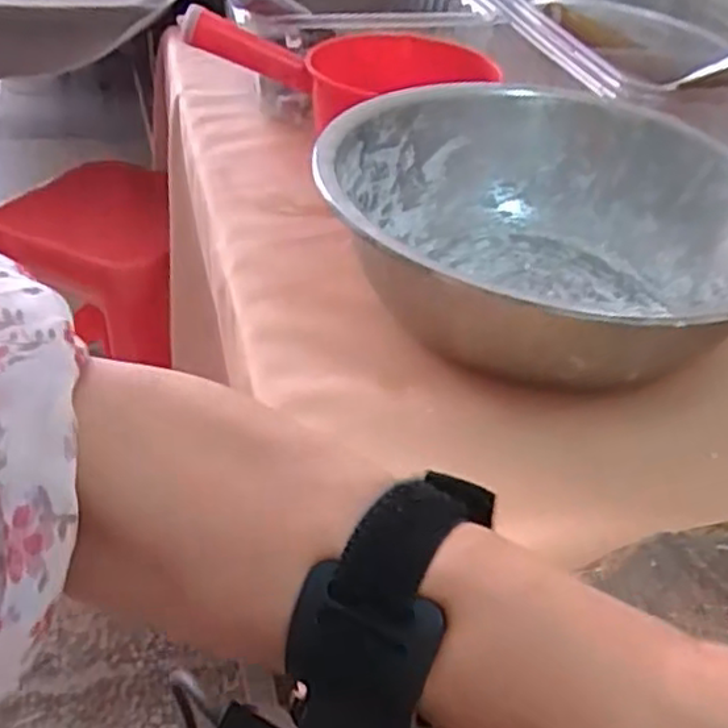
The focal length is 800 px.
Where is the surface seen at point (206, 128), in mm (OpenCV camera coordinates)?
(-166, -247, 858)

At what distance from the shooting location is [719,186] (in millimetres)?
640

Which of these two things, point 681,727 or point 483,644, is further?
point 483,644

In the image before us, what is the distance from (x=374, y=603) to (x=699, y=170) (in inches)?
23.17

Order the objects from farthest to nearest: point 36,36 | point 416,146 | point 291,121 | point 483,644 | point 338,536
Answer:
point 36,36 > point 291,121 > point 416,146 > point 338,536 > point 483,644

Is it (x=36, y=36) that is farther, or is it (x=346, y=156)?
(x=36, y=36)

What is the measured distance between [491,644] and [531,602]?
13 mm

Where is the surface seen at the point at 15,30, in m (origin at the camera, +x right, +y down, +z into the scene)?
(-0.475, -0.452, 1.126)

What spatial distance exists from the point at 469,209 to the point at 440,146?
0.195ft

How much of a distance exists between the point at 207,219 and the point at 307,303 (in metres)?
0.17

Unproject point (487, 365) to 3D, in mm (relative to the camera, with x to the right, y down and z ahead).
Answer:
(82, 1, 523)

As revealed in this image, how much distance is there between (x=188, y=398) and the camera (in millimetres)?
228

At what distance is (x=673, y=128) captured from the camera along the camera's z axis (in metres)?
0.66

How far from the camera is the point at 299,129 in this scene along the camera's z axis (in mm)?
848

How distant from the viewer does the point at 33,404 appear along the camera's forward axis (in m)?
0.19

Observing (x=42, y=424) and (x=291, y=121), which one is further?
(x=291, y=121)

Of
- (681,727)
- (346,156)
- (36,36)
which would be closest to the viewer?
(681,727)

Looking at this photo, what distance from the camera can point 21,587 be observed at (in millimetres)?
186

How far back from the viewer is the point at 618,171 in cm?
69.8

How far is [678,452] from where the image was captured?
51.0 centimetres

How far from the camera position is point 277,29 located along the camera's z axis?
2.596 ft

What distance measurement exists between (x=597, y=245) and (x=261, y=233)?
28.8cm

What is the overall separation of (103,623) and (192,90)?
76.3cm
